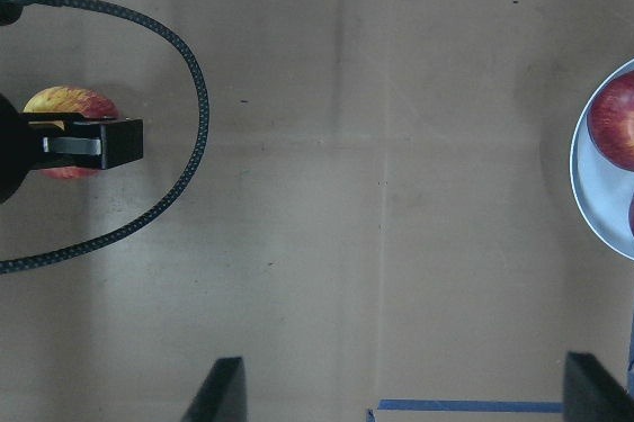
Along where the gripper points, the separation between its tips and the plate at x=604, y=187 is 288 millimetres.
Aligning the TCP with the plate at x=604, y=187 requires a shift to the right.
